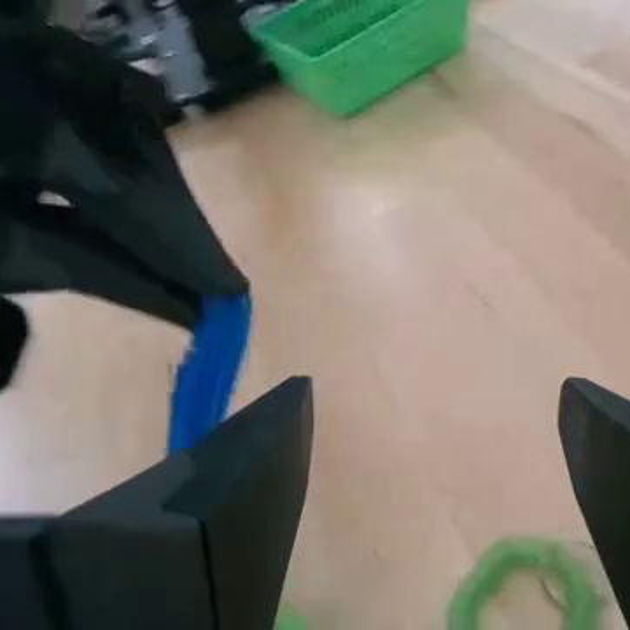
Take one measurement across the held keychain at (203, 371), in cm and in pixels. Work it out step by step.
Real size ≈ 1.4 cm
Edges: (180, 364), (235, 381)
Size in pixels = sqrt((235 - 180)^2 + (381 - 364)^2) = 58 px
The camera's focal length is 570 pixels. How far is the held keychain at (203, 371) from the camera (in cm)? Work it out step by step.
Distance = focal length * real size / size in pixels = 570 * 1.4 / 58 = 13.8 cm
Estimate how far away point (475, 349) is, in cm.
28.0
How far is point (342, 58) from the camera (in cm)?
40.8
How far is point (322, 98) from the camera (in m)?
0.44
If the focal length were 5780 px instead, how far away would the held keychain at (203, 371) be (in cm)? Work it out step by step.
Distance = focal length * real size / size in pixels = 5780 * 1.4 / 58 = 139.5 cm
